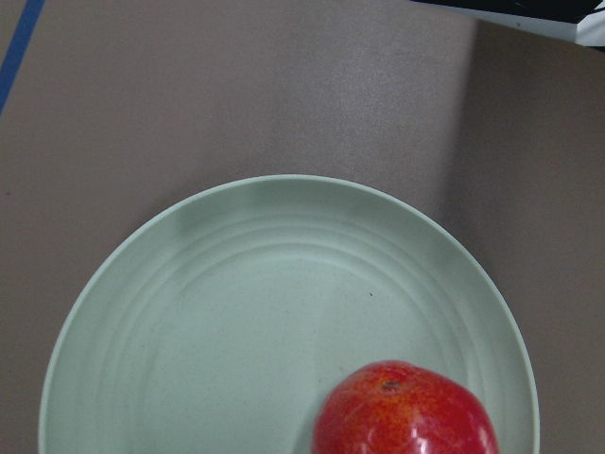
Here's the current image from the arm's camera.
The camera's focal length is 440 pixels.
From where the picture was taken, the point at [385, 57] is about 259 mm away.
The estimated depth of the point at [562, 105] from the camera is 258 mm.
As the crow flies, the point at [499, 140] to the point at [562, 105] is 46 mm.
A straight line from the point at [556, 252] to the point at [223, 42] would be 226 mm long.
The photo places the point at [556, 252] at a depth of 245 mm.
